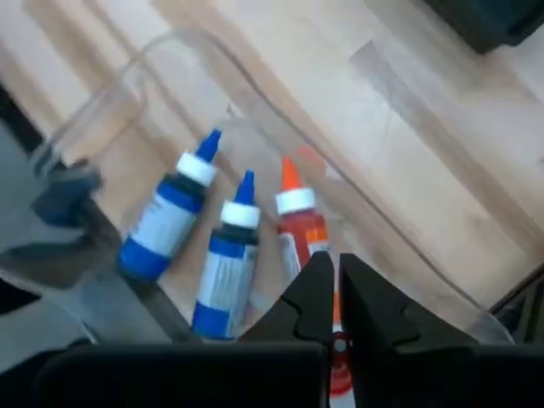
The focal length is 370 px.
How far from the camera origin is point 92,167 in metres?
0.32

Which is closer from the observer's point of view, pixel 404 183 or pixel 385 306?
pixel 385 306

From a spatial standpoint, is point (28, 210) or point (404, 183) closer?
point (404, 183)

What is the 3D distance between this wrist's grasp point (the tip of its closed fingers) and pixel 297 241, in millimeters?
151

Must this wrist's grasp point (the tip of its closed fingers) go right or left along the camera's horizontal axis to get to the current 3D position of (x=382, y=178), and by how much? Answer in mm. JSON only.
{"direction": "right", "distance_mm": 68}

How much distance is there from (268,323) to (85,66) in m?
0.34

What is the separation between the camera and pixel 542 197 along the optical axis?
0.870ft

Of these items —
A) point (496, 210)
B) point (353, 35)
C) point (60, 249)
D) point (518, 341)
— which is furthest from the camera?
point (60, 249)

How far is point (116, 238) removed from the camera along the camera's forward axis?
1.034 feet

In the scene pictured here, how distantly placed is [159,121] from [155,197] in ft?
0.26

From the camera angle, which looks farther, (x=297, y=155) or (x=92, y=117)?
(x=92, y=117)

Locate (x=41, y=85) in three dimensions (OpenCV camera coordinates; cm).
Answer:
(-19.9, -10.3, 33.5)

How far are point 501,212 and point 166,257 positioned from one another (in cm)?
25.5

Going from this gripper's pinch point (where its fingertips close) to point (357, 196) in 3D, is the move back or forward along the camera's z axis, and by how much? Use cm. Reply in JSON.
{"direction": "forward", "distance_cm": 17.9}

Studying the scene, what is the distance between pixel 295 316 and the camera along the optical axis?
0.07 m

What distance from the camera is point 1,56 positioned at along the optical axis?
1.122 feet

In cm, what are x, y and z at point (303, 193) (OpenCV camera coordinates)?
(2.3, -0.8, 26.1)

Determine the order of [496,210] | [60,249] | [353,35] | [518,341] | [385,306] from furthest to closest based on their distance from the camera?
[60,249] → [353,35] → [496,210] → [518,341] → [385,306]

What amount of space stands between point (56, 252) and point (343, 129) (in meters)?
0.26

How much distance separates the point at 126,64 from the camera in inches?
12.78

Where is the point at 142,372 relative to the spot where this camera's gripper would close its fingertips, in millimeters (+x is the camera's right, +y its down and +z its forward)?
(-32, -3, -71)

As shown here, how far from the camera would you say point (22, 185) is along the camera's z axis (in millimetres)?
331

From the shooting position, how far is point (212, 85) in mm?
312

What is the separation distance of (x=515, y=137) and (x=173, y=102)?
0.28 metres

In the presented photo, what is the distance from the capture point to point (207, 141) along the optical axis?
27.9 cm

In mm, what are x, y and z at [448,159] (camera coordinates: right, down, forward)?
(138, -35, 278)

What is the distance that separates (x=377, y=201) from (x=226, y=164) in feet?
0.41
